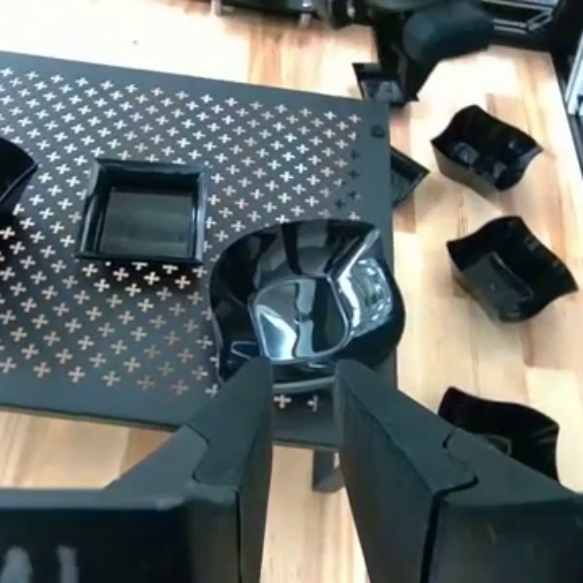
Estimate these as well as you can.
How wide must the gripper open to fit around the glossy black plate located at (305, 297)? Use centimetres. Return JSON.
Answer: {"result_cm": 8.7}
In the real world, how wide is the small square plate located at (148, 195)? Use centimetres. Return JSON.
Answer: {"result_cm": 6.0}
